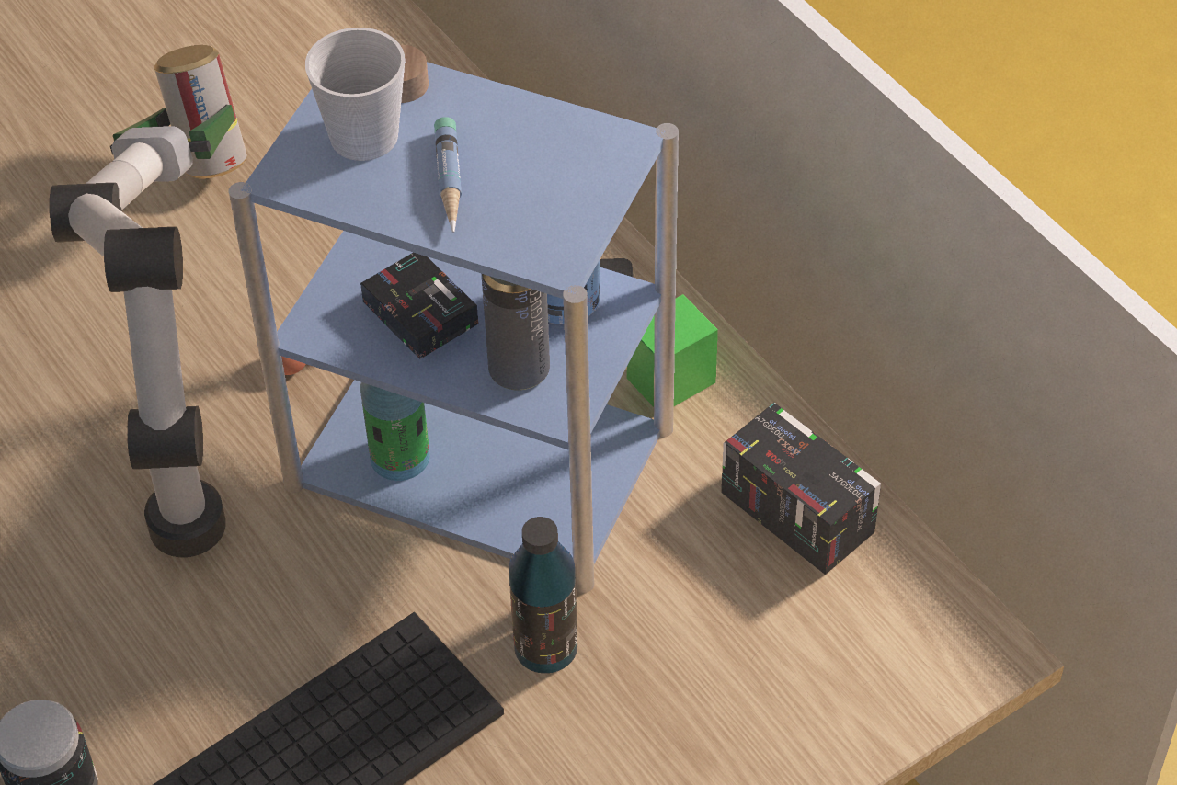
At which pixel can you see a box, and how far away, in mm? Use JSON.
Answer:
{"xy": [800, 487], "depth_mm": 2169}

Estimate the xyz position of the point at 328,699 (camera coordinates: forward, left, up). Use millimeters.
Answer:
(2108, 225, -265)

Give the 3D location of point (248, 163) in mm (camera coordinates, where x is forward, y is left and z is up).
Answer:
(2540, 354, 239)

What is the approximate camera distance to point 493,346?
204.4 centimetres

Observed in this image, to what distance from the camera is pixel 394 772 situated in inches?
81.30

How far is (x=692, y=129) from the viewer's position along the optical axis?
2645 mm

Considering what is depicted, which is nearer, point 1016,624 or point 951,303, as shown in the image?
point 1016,624

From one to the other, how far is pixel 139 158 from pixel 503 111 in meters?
0.486

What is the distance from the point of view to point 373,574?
2.210m

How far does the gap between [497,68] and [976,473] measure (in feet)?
2.924

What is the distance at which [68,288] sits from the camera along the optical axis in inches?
95.86

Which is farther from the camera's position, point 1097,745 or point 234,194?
point 1097,745

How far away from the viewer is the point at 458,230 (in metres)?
1.935

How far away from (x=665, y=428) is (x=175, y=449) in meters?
0.467

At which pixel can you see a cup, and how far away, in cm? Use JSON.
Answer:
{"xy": [358, 90], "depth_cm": 200.0}

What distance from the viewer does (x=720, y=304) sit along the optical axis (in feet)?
9.176

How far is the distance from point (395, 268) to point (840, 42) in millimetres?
502

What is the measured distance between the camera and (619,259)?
2.436 meters

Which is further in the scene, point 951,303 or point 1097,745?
point 1097,745
